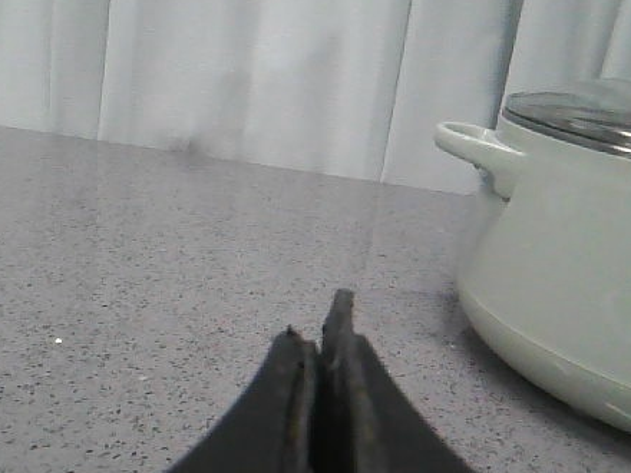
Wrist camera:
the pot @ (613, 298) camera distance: 31 centimeters.
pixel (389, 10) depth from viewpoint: 73 centimeters.
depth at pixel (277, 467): 7 centimeters.
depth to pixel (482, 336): 38 centimeters.
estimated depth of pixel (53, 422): 28 centimeters.
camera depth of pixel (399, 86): 76 centimeters.
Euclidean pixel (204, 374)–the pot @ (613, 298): 19 centimeters.
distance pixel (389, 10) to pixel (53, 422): 57 centimeters.
